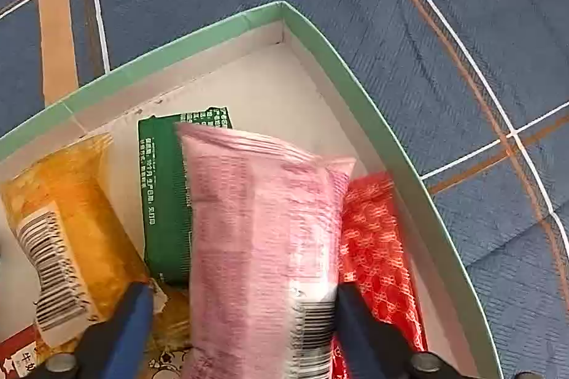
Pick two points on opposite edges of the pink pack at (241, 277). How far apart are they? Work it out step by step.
Actual size ~ 4.6 cm
Edges: (189, 275), (337, 282)
Size in the image = sqrt((337 - 189)**2 + (282 - 275)**2) = 148 px
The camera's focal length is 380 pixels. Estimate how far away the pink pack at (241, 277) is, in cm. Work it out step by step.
Distance = focal length * actual size / size in the image = 380 * 4.6 / 148 = 11.8 cm
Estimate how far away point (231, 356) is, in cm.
10.6
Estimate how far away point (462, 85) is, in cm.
17.3
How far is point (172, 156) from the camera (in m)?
0.152
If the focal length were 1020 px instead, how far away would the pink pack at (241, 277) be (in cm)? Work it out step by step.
Distance = focal length * actual size / size in the image = 1020 * 4.6 / 148 = 31.7 cm
